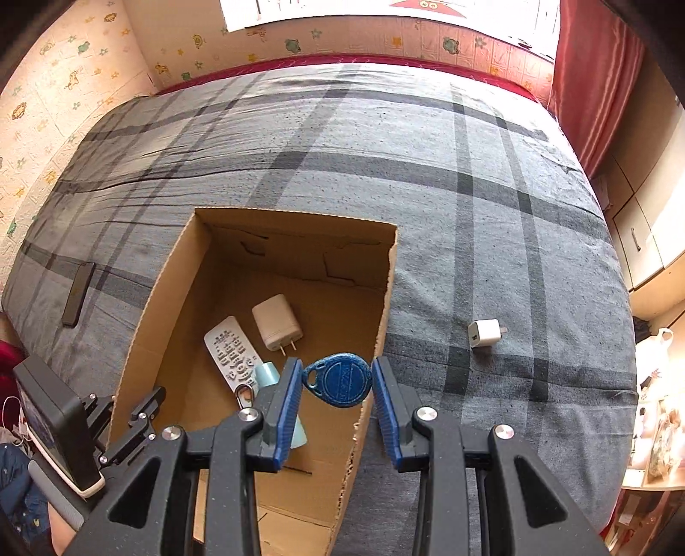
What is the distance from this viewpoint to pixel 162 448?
54 mm

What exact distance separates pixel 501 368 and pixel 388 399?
0.798 feet

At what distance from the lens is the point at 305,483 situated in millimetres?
224

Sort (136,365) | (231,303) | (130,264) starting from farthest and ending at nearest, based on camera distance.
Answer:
(130,264) > (231,303) > (136,365)

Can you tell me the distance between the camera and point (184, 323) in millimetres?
256

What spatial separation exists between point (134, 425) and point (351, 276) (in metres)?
0.27

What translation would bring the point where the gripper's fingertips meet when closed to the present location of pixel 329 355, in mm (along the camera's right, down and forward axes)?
(-11, 27, 152)

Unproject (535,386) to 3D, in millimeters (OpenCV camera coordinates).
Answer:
(234, 107, 234)

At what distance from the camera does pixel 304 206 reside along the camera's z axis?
1.214ft

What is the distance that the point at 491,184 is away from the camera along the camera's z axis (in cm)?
36.5

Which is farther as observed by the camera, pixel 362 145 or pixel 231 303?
pixel 362 145

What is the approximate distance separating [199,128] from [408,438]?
2.620 ft

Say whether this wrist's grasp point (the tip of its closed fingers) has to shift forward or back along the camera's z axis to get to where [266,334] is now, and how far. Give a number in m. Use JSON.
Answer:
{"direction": "forward", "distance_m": 0.139}

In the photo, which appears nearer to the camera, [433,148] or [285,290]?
[285,290]

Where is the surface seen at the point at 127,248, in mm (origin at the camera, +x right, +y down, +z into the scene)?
(-412, -94, 389)

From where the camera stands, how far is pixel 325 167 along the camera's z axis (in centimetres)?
40.4

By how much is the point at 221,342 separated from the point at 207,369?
4.7cm

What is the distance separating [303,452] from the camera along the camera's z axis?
23.8cm

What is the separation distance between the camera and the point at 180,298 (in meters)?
0.24

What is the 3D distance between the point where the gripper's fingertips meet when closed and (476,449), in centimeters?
7.9

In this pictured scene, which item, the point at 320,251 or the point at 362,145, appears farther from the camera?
the point at 362,145

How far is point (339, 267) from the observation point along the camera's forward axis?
28.8 cm

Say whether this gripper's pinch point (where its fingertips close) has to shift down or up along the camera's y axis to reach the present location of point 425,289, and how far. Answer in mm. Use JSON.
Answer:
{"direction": "up", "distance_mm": 45}

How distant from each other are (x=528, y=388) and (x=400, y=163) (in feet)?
1.28

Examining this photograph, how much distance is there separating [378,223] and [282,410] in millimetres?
174

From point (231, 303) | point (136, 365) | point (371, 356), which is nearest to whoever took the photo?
point (136, 365)

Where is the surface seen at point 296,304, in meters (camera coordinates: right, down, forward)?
(-0.049, 0.009, 0.309)
